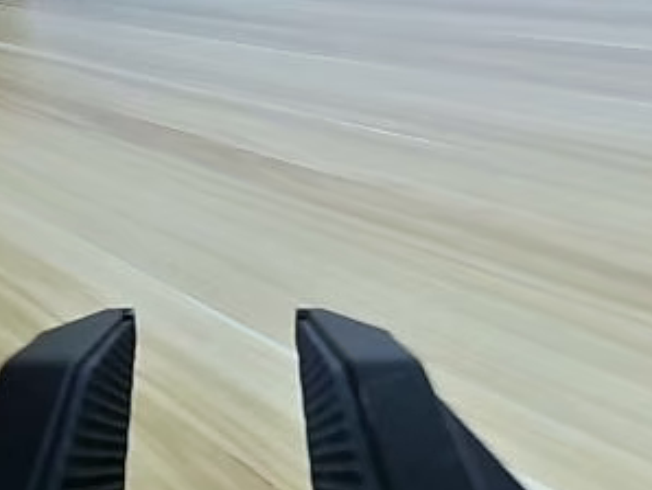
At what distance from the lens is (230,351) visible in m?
0.23

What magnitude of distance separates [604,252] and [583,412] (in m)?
0.10

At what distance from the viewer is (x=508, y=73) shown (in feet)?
1.62

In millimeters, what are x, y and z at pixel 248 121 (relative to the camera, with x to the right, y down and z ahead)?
(-51, -80, 432)

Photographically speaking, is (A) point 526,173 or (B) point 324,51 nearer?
(A) point 526,173

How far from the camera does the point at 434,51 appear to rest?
0.55 meters

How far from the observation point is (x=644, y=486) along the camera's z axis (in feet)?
0.62

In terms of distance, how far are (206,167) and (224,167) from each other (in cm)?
1.0

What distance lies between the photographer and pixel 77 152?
0.40 metres

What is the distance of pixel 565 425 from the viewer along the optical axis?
8.17 inches

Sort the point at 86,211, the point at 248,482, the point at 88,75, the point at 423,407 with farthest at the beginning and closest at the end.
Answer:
the point at 88,75 → the point at 86,211 → the point at 248,482 → the point at 423,407

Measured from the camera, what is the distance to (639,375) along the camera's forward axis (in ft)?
0.74

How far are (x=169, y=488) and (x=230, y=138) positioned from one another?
26.3 centimetres

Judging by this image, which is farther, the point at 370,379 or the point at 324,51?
the point at 324,51

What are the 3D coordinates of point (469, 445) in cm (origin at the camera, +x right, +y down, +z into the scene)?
(1.4, 2.0, 7.0)

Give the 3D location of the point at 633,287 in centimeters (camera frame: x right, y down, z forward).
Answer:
(11.1, 1.6, 26.7)

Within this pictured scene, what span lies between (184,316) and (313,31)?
431mm

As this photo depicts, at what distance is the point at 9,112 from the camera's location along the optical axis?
0.46 metres

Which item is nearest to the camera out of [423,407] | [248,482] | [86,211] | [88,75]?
[423,407]

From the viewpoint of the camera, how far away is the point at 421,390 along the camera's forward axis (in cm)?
7.5

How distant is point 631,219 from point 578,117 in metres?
0.12

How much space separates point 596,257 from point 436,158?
0.11 metres

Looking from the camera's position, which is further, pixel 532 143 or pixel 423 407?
pixel 532 143
